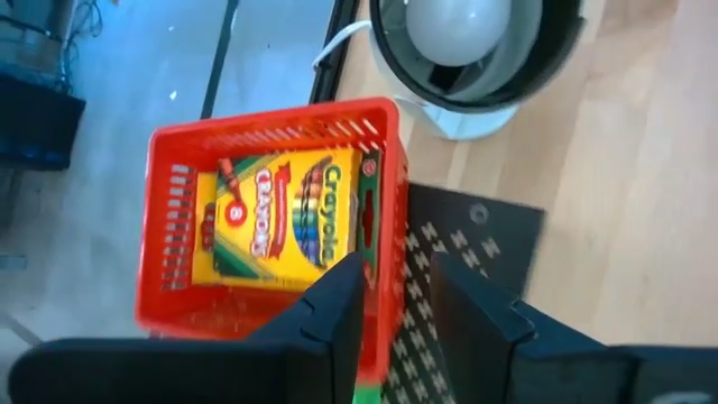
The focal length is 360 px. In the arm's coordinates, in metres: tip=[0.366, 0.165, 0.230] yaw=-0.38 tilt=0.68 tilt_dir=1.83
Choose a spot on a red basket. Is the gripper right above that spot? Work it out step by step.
Red basket: at (282, 116)
Going straight down, the gripper lands at: (492, 270)
Error right in the picture ≈ -0.067 m
Error up in the picture ≈ 0.072 m
Picture right, in the arm's axes = (cos(yaw), sin(yaw)) = (cos(-0.38), sin(-0.38)) = (0.929, -0.371)
Picture up, in the arm's axes = (-sin(yaw), cos(yaw)) = (0.371, 0.929)
Move = error right * picture right + error up * picture up = -0.067 * (0.929, -0.371) + 0.072 * (0.371, 0.929) = (-0.036, 0.092) m
Goal = tip + move = (0.366, 0.165) + (-0.036, 0.092) = (0.330, 0.257) m
Length of the move = sqrt((-0.036)^2 + 0.092^2) = 0.099 m
Lined up (within 0.02 m)? 0.099 >= 0.02, so no
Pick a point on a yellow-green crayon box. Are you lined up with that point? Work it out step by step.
Yellow-green crayon box: at (275, 226)
Going straight down, the gripper lands at: (492, 270)
Error right in the picture ≈ -0.094 m
Error up in the picture ≈ 0.025 m
Picture right, in the arm's axes = (cos(yaw), sin(yaw)) = (cos(-0.38), sin(-0.38)) = (0.929, -0.371)
Picture up, in the arm's axes = (-sin(yaw), cos(yaw)) = (0.371, 0.929)
Move = error right * picture right + error up * picture up = -0.094 * (0.929, -0.371) + 0.025 * (0.371, 0.929) = (-0.078, 0.058) m
Goal = tip + move = (0.366, 0.165) + (-0.078, 0.058) = (0.288, 0.223) m
Length of the move = sqrt((-0.078)^2 + 0.058^2) = 0.097 m
Lined up (within 0.02 m)? 0.097 >= 0.02, so no
